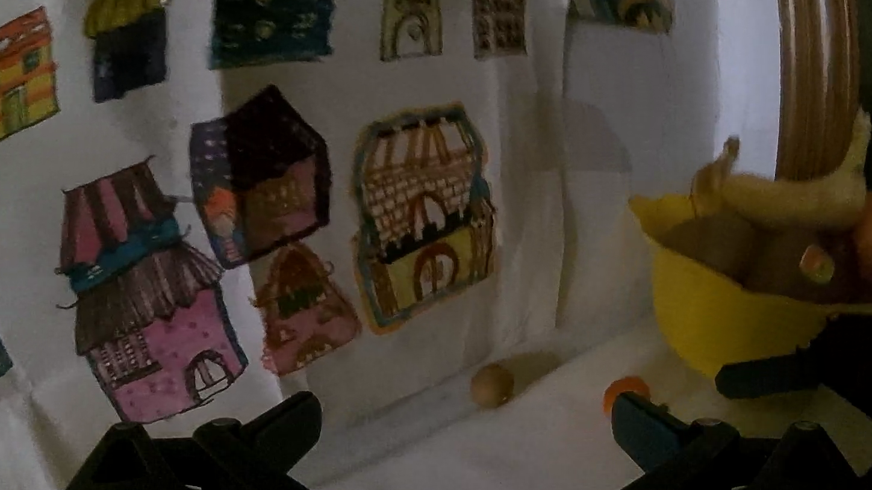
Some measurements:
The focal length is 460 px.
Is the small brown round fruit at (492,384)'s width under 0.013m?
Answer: No
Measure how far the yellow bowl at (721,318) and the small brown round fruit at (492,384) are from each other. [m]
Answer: Around 0.143m
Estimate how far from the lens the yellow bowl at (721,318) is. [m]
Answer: Around 0.227m
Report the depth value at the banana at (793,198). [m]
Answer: Around 0.225m
